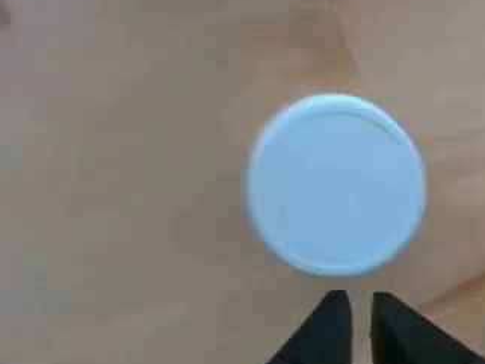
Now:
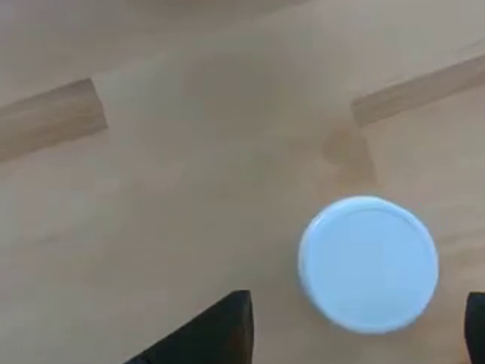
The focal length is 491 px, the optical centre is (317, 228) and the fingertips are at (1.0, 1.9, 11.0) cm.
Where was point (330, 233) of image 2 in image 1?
[281, 148]
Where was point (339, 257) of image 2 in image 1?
[290, 180]
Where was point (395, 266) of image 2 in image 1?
[365, 188]
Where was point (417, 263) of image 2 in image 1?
[395, 180]
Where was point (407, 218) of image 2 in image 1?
[381, 121]
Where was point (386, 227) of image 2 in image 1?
[353, 135]
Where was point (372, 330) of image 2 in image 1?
[343, 271]
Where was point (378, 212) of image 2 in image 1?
[343, 116]
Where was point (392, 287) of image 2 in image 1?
[363, 217]
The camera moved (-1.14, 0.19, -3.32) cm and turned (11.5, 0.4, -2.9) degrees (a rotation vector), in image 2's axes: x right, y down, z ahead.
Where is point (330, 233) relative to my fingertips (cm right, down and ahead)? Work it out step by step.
Match in image 1: (281, 148)
Lens distortion: small
Corrected for the turn = (281, 148) rotated by (-11.5, -0.4, 2.9) degrees = (280, 245)
Disparity in x = 280 - 330 = -50 px
Pixels from centre = 280 - 317 = -37 px
Depth = (focal length * move right - pixels from centre * move ahead) / disparity = (491 * (-1.14) - (-37) * (-3.32)) / (-50) = (-559.74 - 122.84) / (-50) = -682.58 / (-50) = 13.7 cm
Right of the camera = (x - centre x) * depth / focal length = (330 - 317) * 13.7 / 491 = 0.4 cm
Down from the camera = (y - centre y) * depth / focal length = (233 - 228) * 13.7 / 491 = 0.1 cm
Offset = (right, down, depth) - fingertips = (0.4, 0.1, 13.7) - (1.0, 1.9, 11.0) = (-0.6, -1.8, 2.7) cm
Is that point where the fingertips would close? no
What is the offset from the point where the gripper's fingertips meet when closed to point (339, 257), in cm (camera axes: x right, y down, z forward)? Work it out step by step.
Match in image 1: (290, 180)
Lens distortion: small
Corrected for the turn = (290, 180) rotated by (-11.5, -0.4, 2.9) degrees = (287, 277)
Disparity in x = 287 - 339 = -52 px
Pixels from centre = 287 - 317 = -30 px
Depth = (focal length * move right - pixels from centre * move ahead) / disparity = (491 * (-1.14) - (-30) * (-3.32)) / (-52) = (-559.74 - 99.6) / (-52) = -659.34 / (-52) = 12.7 cm
Right of the camera = (x - centre x) * depth / focal length = (339 - 317) * 12.7 / 491 = 0.6 cm
Down from the camera = (y - centre y) * depth / focal length = (257 - 228) * 12.7 / 491 = 0.8 cm
Offset = (right, down, depth) - fingertips = (0.6, 0.8, 12.7) - (1.0, 1.9, 11.0) = (-0.4, -1.1, 1.7) cm
Is that point where the fingertips would close? no
